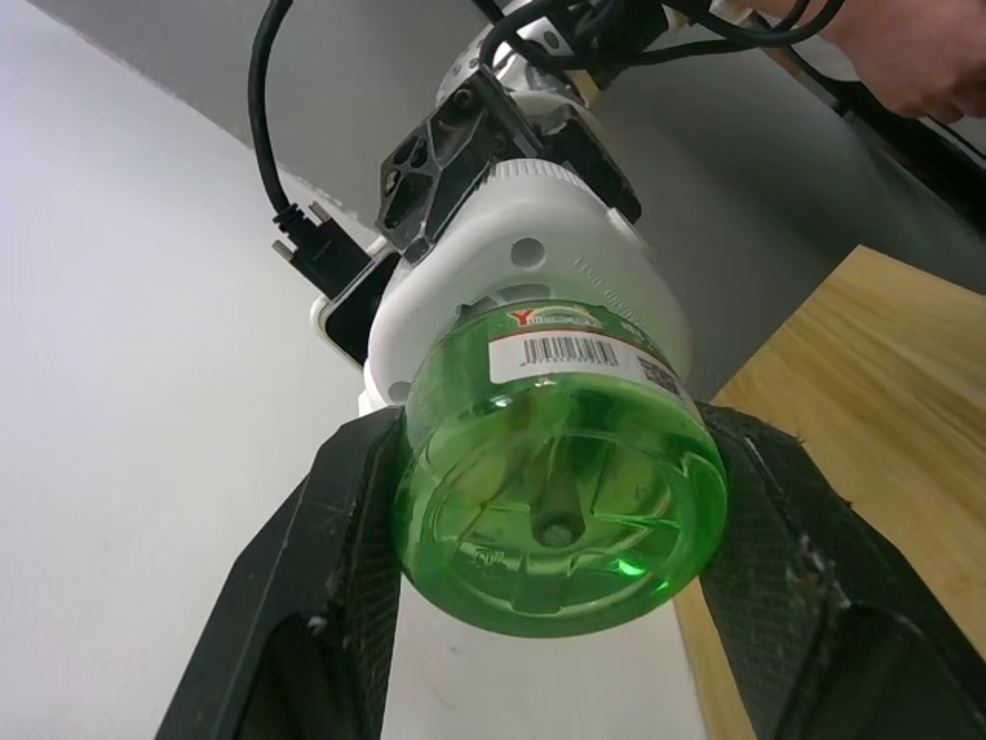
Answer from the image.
**Question:** How far should the jaws open to grab the green liquid bottle? Use a full sentence.
**Answer:** The green liquid bottle is approximately 1.5 inches in width.

